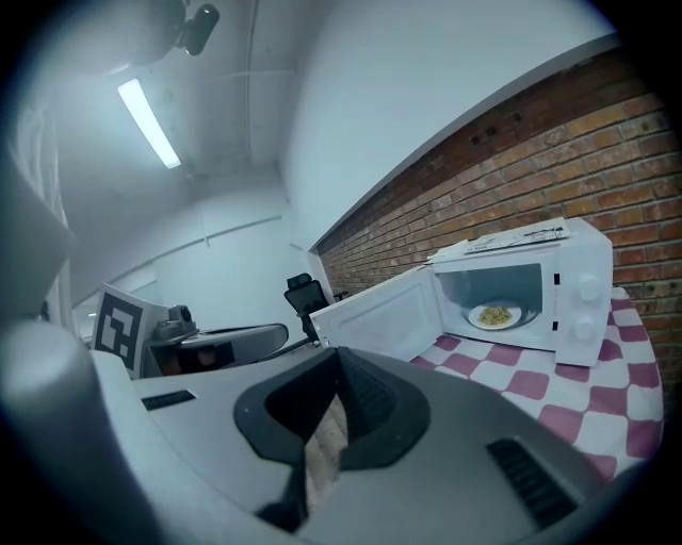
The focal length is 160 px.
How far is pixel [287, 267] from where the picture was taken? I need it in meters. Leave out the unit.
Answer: 2.45
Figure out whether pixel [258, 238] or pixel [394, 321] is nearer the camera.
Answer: pixel [394, 321]
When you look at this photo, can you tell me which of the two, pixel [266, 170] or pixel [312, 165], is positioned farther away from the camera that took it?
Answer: pixel [266, 170]
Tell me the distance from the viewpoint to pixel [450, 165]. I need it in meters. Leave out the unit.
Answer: 0.55
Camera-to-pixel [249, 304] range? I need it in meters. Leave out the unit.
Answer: 2.18
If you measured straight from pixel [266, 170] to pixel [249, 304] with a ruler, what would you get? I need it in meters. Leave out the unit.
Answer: 2.26
